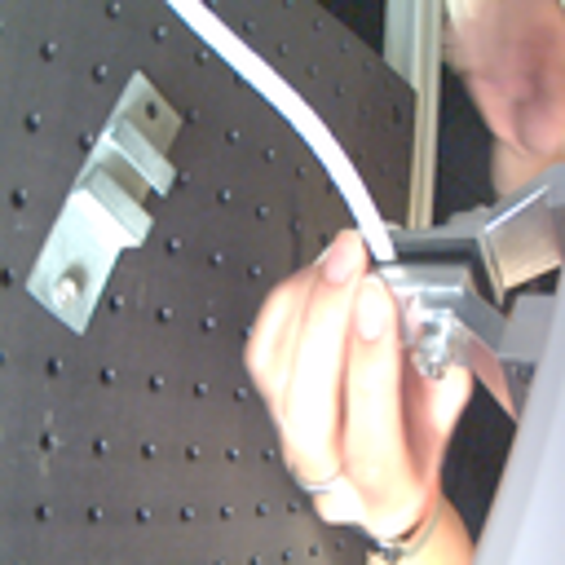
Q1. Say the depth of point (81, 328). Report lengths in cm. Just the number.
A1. 18.0

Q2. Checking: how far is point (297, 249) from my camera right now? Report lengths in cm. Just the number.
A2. 25.8

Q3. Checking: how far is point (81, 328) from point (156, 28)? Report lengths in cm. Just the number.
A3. 10.8

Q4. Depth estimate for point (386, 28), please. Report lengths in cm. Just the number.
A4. 38.6

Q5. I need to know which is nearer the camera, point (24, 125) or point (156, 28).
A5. point (24, 125)

